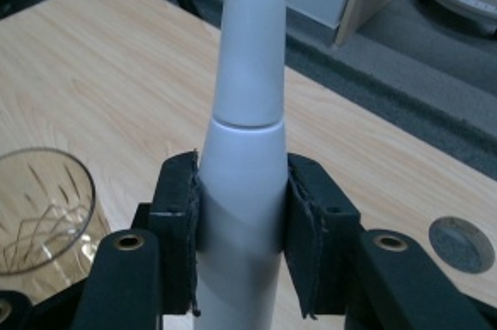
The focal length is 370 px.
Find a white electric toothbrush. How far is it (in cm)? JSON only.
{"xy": [244, 159], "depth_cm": 8.4}
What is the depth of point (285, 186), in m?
0.091
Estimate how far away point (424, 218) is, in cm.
30.9
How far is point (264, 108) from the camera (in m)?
0.081
